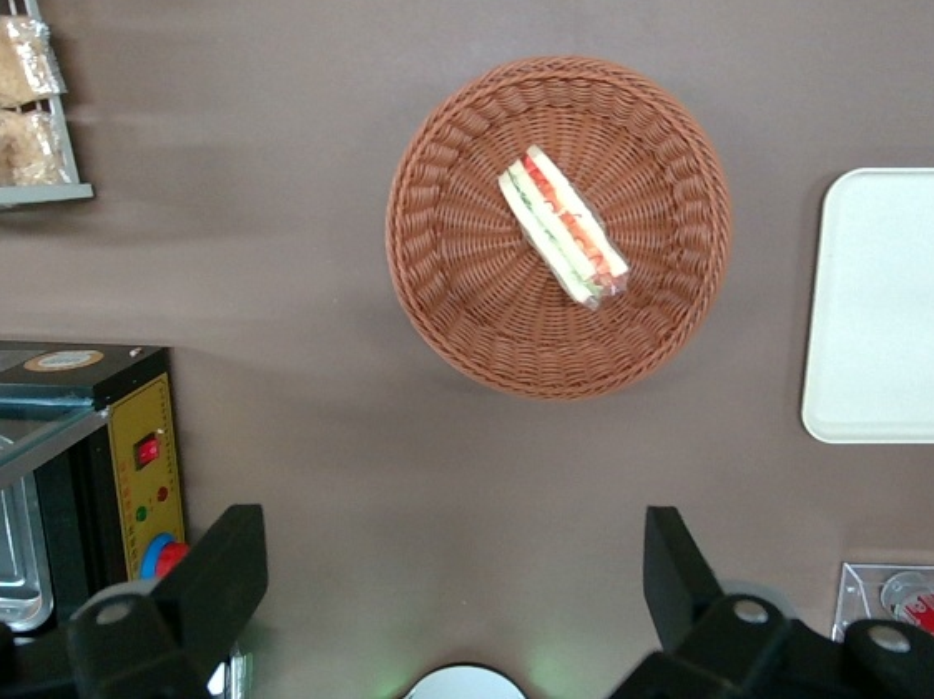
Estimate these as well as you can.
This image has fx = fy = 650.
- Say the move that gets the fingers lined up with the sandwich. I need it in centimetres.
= right 5.7, up 5.9
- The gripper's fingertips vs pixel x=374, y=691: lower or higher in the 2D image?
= higher
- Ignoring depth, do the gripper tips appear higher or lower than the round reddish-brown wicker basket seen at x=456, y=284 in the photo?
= lower
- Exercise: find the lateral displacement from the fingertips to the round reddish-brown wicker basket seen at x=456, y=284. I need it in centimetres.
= left 3.3
